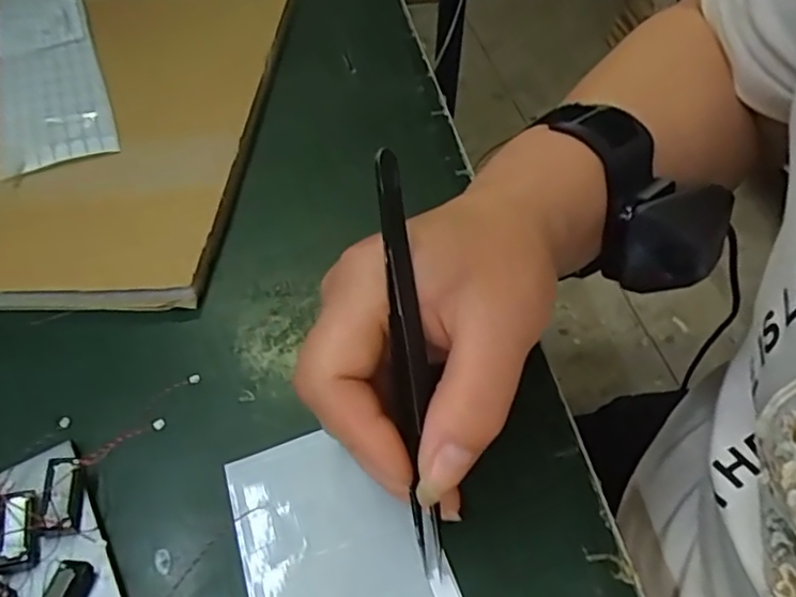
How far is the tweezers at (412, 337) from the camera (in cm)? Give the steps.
Opposite edges: (395, 156), (426, 575)
Real span across the line of sight ≈ 12.2 cm
Apparent span = √((426 − 395)² + (575 − 156)²) = 420 px
Focal length ≈ 650 px
Distance = focal length × real span ÷ apparent span = 650 × 12.2 ÷ 420 = 18.9 cm
